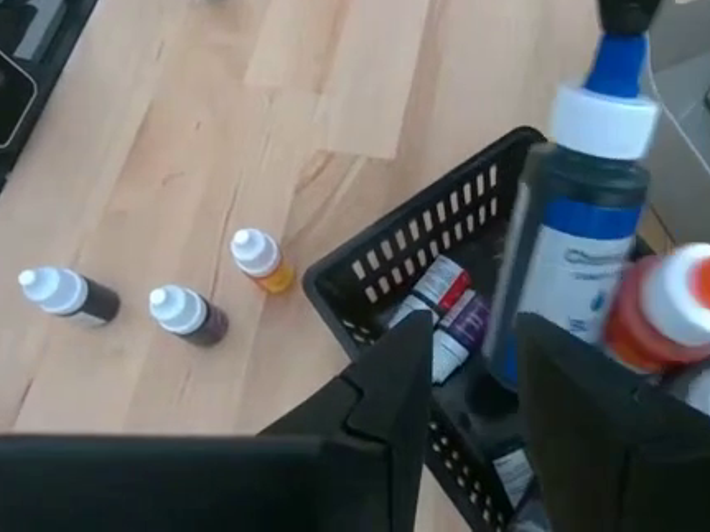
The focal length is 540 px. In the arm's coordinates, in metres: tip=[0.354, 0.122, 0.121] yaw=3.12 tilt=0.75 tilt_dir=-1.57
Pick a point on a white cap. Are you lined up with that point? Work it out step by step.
White cap: pixel (600, 122)
Where the gripper would land if lowered vertically: (463, 398)
Gap right in the image ~ 0.032 m
Gap up in the image ~ 0.055 m
Image right, in the arm's axes = (cos(yaw), sin(yaw)) = (cos(3.12), sin(3.12)) = (-1.000, 0.022)
Image up, in the arm's axes = (-sin(yaw), cos(yaw)) = (-0.022, -1.000)
Move = gap right * image right + gap up * image up = 0.032 * (-1.000, 0.022) + 0.055 * (-0.022, -1.000) = (-0.033, -0.054) m
Target = tip + move = (0.354, 0.122) + (-0.033, -0.054) = (0.321, 0.068) m
Length of the move = sqrt((-0.033)**2 + (-0.054)**2) = 0.063 m
Lined up (within 0.02 m)? 0.063 >= 0.02, so no
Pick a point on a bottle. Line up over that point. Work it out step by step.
Bottle: pixel (60, 290)
Where the gripper would land if lowered vertically: (463, 398)
Gap right in the image ~ -0.163 m
Gap up in the image ~ 0.036 m
Image right, in the arm's axes = (cos(yaw), sin(yaw)) = (cos(3.12), sin(3.12)) = (-1.000, 0.022)
Image up, in the arm's axes = (-sin(yaw), cos(yaw)) = (-0.022, -1.000)
Move = gap right * image right + gap up * image up = -0.163 * (-1.000, 0.022) + 0.036 * (-0.022, -1.000) = (0.162, -0.040) m
Target = tip + move = (0.354, 0.122) + (0.162, -0.040) = (0.516, 0.082) m
Length of the move = sqrt(0.162**2 + (-0.040)**2) = 0.167 m
Lined up before moving (within 0.02 m)? 0.167 >= 0.02, so no
